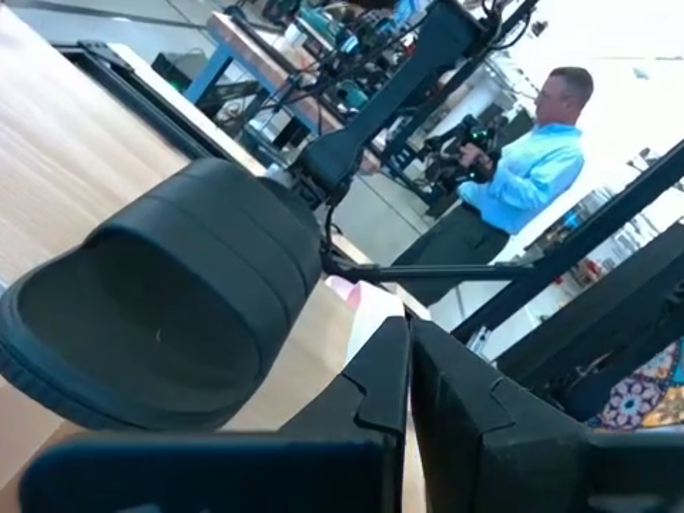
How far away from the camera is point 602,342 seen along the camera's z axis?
2759 millimetres

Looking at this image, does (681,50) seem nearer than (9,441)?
No

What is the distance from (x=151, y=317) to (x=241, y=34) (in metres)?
1.738

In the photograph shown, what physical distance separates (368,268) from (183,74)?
6.201 ft

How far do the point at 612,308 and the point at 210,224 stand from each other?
3.097m

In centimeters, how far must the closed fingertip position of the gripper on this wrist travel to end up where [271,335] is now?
10.6

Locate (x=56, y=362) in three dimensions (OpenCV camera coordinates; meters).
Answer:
(-0.089, 0.033, 0.150)

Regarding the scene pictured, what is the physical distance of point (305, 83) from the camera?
1.821 metres

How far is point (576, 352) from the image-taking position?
2.808 metres

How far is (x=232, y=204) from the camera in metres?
0.224

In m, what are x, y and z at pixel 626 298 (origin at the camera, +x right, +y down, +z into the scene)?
(1.753, 0.259, 2.715)

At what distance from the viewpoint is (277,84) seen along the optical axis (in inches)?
67.04

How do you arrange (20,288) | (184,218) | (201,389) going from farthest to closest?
(184,218)
(201,389)
(20,288)

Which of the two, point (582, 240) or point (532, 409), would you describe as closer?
point (532, 409)

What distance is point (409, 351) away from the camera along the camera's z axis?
0.086 metres

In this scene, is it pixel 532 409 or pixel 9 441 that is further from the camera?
pixel 9 441

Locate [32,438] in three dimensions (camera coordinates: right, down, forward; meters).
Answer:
(-0.195, 0.115, 0.301)

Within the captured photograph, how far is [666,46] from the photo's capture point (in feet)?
10.340

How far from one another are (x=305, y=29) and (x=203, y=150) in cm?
174.9

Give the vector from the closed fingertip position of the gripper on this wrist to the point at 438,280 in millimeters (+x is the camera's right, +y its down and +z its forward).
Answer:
(144, 19, 654)

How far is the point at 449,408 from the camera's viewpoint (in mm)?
71

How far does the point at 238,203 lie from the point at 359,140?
45.4cm

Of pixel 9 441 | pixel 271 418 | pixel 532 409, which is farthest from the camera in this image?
pixel 9 441

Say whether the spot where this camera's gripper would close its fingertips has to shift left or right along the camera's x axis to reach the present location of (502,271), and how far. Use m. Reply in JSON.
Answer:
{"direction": "right", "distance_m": 0.241}

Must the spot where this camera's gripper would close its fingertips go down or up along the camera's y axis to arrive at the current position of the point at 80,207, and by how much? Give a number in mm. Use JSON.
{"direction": "up", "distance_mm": 46}

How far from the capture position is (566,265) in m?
0.702

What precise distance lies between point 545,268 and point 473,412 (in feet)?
2.349
